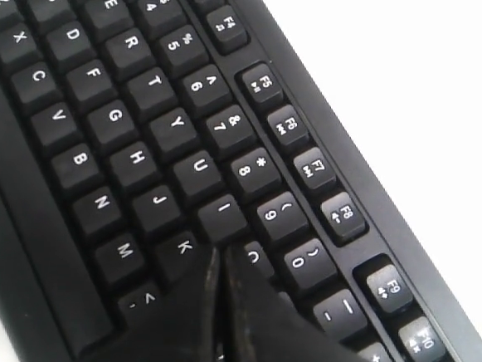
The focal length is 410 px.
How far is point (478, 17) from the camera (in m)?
0.190
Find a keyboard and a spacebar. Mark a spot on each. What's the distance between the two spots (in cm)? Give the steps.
Keyboard: at (132, 133), depth ≈ 15.2 cm
Spacebar: at (82, 319), depth ≈ 13.9 cm
Difference across the image ≈ 6.6 cm
Depth difference = 15.2 − 13.9 = 1.3 cm
Straight-line distance = √(difference across the image² + depth difference²) = √(6.6² + 1.3²) = 6.7 cm
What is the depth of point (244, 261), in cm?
10.3
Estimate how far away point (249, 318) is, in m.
0.076
